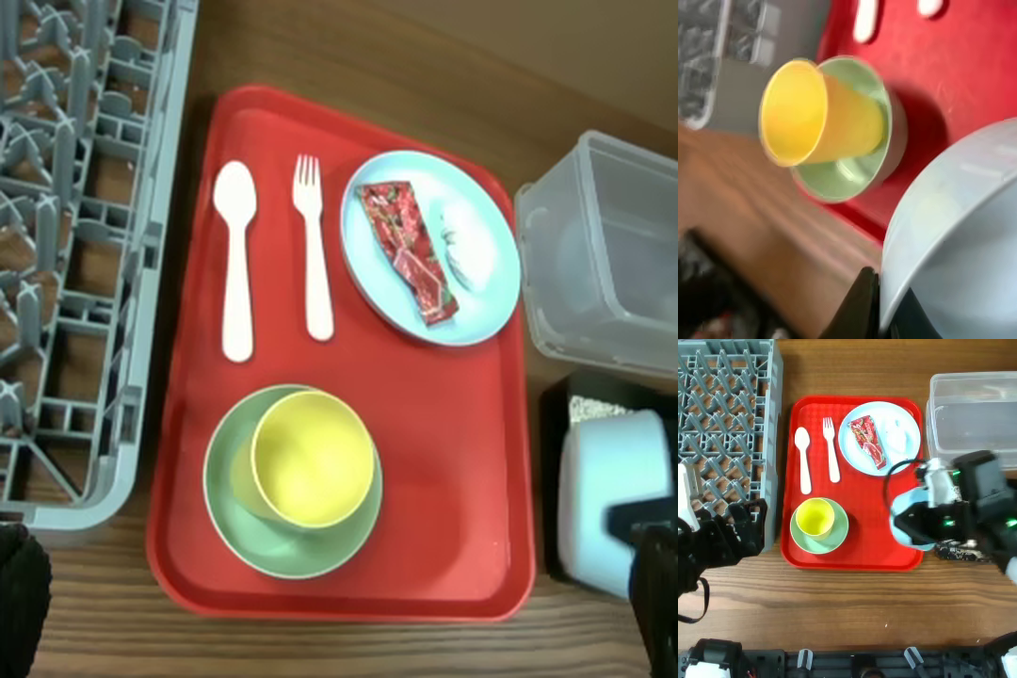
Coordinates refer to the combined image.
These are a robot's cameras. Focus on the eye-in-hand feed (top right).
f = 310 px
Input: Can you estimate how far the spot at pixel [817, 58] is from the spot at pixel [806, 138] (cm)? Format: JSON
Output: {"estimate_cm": 11}
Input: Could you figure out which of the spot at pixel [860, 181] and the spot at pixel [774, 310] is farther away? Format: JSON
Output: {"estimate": "spot at pixel [774, 310]"}
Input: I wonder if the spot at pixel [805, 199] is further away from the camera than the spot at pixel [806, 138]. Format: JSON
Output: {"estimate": true}
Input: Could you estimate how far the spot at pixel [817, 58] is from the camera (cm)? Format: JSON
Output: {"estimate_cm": 33}
